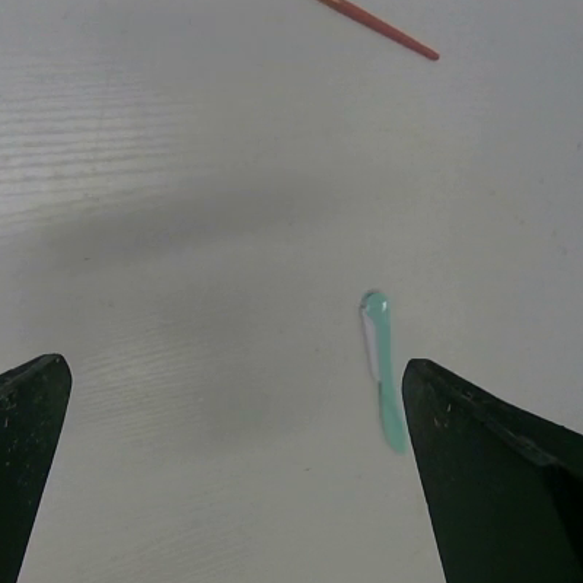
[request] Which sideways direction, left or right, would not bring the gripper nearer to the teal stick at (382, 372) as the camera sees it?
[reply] left
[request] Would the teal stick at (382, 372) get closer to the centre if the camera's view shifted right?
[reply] yes
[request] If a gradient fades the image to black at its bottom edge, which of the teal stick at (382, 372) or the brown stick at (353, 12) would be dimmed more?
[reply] the teal stick
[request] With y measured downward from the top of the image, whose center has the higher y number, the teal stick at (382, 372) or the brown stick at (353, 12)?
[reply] the teal stick
